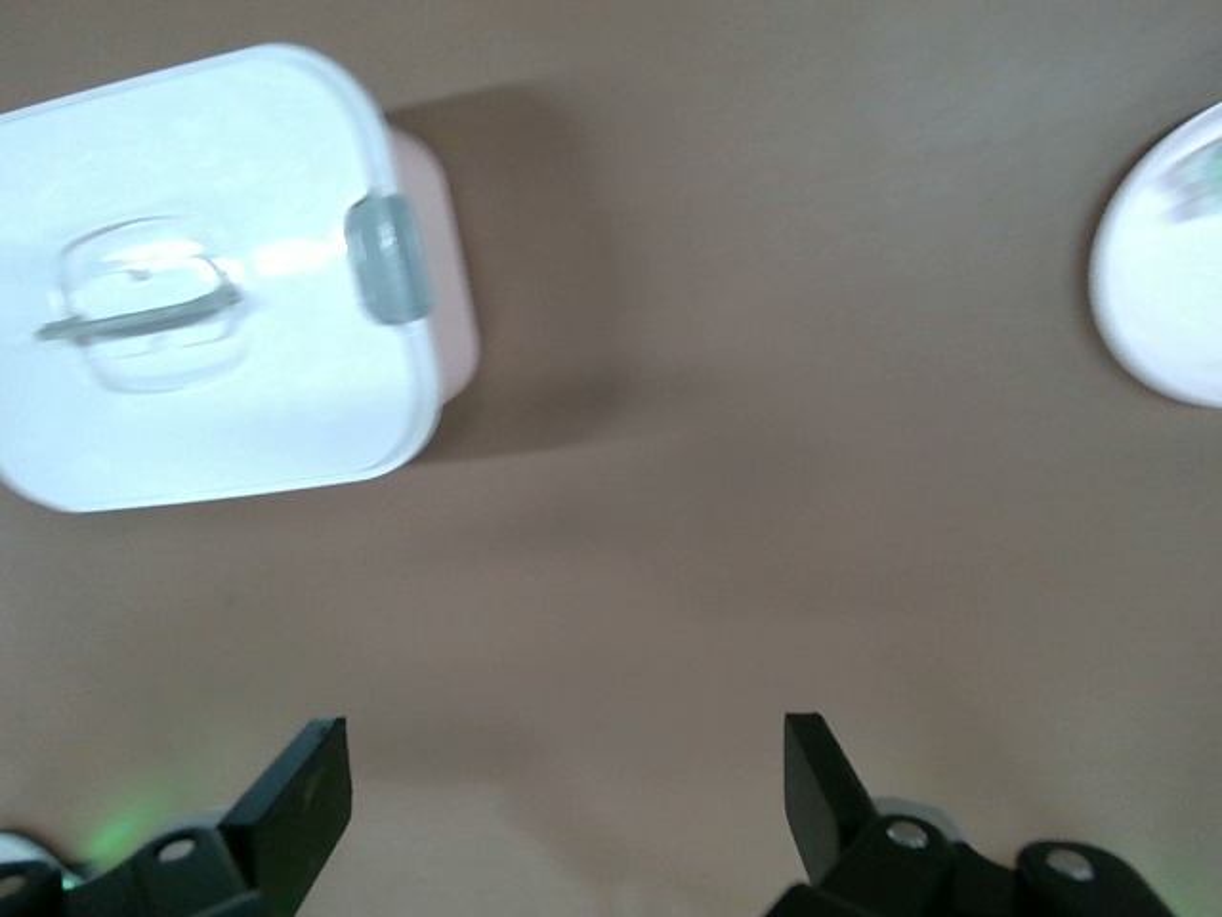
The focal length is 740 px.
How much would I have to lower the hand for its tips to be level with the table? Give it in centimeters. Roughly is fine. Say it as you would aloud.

forty centimetres

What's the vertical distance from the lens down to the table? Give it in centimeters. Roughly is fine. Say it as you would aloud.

fifty-three centimetres

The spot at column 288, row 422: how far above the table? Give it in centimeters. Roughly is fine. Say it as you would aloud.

fifteen centimetres

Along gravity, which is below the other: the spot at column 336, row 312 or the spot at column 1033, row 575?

the spot at column 1033, row 575

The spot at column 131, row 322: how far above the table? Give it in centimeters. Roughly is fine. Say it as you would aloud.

sixteen centimetres

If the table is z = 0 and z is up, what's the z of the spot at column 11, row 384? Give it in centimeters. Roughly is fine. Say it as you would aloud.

sixteen centimetres

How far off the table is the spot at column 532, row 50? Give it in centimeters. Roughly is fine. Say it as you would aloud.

zero centimetres

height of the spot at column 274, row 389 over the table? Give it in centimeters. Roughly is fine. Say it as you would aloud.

fifteen centimetres

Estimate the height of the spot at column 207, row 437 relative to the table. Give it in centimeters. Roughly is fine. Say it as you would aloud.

fifteen centimetres

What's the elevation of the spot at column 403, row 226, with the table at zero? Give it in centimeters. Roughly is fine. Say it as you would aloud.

fifteen centimetres

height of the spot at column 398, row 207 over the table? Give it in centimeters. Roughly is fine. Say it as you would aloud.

fifteen centimetres

